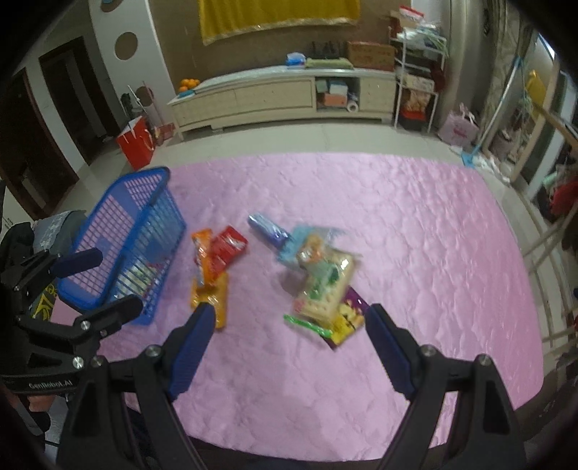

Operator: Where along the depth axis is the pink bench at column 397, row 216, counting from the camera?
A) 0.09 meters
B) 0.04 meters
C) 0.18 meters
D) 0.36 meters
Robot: D
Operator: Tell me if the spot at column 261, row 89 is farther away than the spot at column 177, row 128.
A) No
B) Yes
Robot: A
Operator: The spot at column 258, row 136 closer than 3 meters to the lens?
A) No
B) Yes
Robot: B
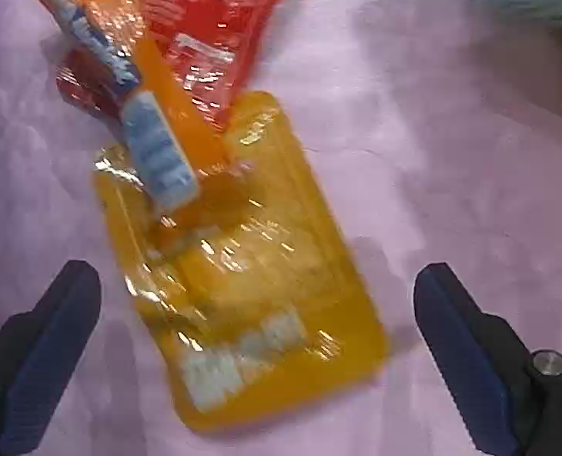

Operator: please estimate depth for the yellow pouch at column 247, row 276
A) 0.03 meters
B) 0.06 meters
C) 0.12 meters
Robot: C
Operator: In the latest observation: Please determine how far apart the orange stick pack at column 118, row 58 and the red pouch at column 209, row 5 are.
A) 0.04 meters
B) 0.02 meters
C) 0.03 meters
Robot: A
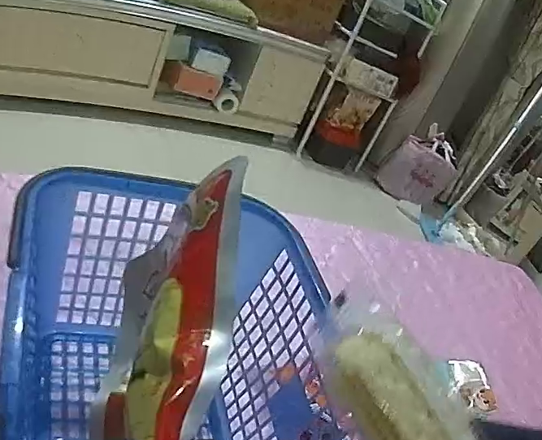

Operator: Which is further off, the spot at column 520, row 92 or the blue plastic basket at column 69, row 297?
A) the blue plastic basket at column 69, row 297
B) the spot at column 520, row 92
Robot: B
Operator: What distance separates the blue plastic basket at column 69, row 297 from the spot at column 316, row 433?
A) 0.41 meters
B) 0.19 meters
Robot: B
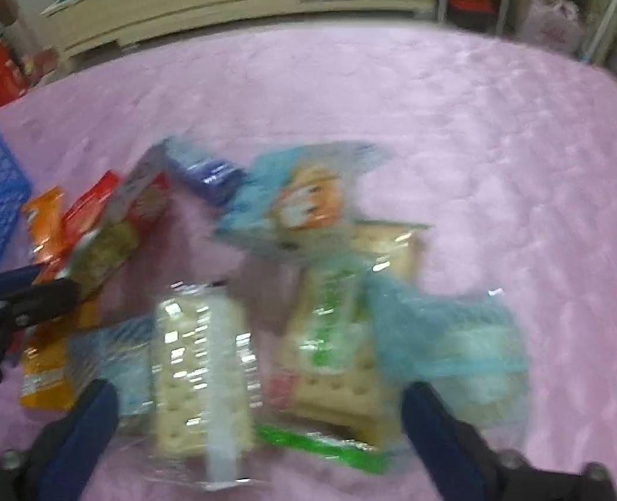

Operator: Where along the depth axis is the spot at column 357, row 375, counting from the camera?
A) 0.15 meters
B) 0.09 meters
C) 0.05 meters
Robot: A
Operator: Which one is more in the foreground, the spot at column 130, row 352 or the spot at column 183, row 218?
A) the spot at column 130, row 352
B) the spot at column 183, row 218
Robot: A
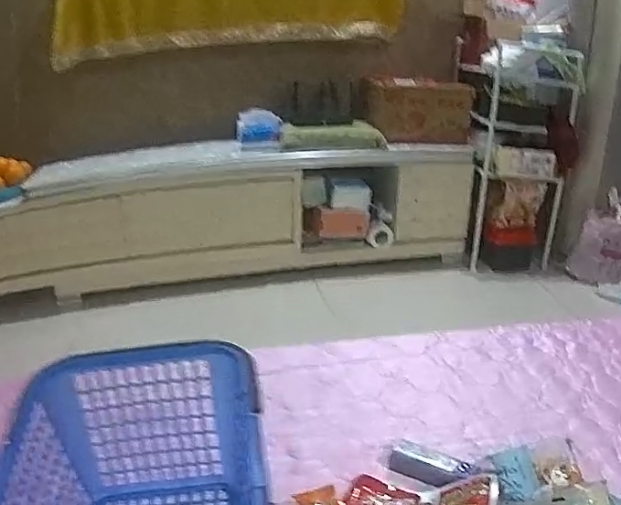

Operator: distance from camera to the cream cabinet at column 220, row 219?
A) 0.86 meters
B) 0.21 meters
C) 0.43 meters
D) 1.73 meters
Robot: D
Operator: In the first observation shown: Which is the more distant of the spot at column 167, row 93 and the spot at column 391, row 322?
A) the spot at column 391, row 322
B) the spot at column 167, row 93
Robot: B
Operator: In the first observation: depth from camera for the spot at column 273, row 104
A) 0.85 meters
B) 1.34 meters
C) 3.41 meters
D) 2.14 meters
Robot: B
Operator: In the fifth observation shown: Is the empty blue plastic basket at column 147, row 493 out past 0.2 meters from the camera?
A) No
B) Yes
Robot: B
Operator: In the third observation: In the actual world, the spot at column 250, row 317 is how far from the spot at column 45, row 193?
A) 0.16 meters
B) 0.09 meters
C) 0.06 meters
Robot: A
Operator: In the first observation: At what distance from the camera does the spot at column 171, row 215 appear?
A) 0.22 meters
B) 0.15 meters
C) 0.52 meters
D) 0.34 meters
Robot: D
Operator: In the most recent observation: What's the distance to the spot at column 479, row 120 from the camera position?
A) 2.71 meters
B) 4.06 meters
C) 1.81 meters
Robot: C
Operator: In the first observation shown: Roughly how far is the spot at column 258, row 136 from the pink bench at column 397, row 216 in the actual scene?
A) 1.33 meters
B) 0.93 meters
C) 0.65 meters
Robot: A
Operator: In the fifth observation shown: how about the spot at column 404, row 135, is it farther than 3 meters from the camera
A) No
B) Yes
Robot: A
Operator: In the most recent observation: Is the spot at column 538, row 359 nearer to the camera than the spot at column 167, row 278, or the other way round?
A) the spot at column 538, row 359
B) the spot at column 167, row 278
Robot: A
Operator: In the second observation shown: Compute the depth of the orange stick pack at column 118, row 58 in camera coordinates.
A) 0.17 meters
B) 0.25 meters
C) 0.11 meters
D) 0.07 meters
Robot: C
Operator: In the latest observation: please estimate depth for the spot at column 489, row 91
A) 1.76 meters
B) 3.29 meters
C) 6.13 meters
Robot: A
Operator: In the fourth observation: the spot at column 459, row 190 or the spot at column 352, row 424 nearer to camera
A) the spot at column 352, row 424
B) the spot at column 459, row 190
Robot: A
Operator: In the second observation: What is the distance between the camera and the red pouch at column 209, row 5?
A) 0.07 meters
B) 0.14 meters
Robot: B
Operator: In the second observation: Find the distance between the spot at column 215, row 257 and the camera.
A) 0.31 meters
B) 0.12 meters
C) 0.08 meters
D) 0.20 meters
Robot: B
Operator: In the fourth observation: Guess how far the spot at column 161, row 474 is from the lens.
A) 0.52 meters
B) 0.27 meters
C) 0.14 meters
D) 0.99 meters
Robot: C
